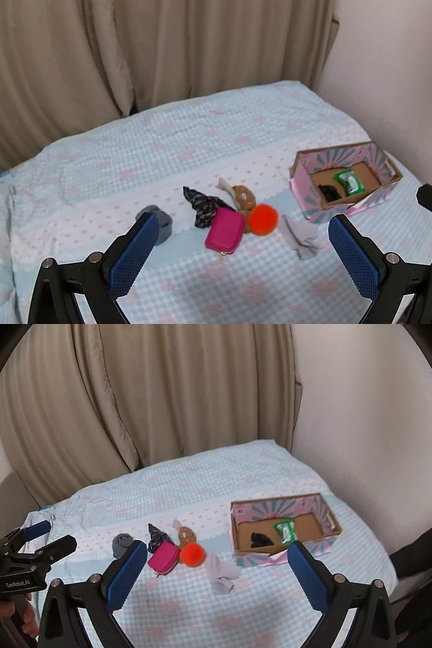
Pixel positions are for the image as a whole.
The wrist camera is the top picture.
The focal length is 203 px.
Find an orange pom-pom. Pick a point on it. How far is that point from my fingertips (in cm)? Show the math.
Where the fingertips would meet: at (244, 210), depth ≈ 13.1 cm
Orange pom-pom: at (262, 215), depth ≈ 44.2 cm
Ahead = object depth - fingertip depth = 44.2 - 13.1 = 31.1 cm
Right of the fingertips ≈ 4.1 cm
Down from the fingertips ≈ 9.4 cm
Distance = √(ahead² + right² + down²) = √(31.1² + 4.1² + 9.4²) = 32.7 cm
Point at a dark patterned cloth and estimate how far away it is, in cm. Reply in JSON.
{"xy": [202, 206], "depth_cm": 46.0}
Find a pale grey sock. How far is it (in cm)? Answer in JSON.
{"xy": [301, 238], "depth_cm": 44.7}
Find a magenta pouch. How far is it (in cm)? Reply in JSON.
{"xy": [224, 231], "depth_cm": 41.6}
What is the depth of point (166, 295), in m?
0.323
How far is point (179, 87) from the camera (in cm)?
83.4
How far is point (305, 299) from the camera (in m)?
0.338
